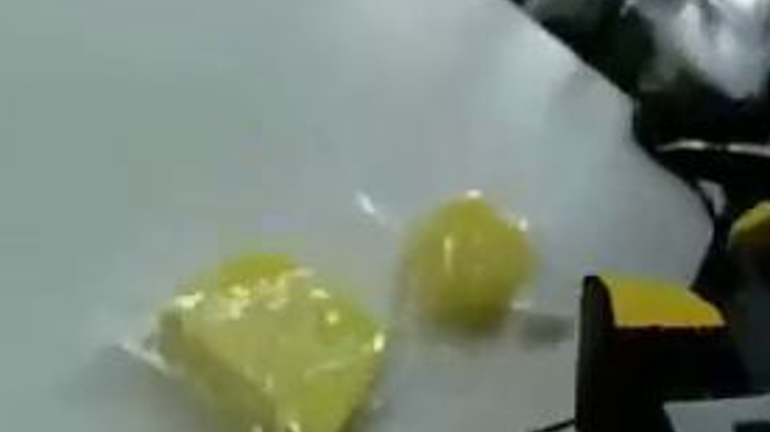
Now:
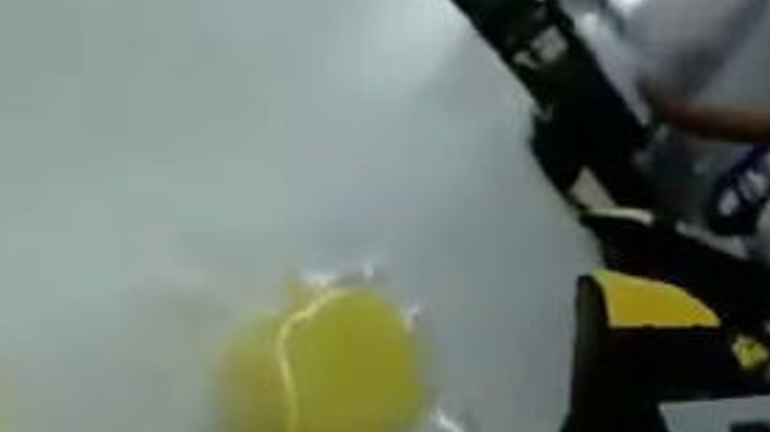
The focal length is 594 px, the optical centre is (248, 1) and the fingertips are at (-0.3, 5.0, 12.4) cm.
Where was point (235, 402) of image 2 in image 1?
[406, 277]
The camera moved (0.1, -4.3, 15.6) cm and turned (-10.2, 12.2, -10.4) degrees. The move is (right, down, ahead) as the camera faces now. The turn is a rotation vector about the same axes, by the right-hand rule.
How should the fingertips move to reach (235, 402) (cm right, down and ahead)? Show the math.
In image 1: (406, 277)
Lens distortion: too large to triangulate
Estimated depth: about 19.2 cm
Right of the camera: about -0.5 cm
Down from the camera: about 15.6 cm
From the fingertips = (right, down, depth) - fingertips = (-0.5, 15.6, 19.2) - (-0.3, 5.0, 12.4) = (-0.2, 10.6, 6.8) cm
Between the fingers? no
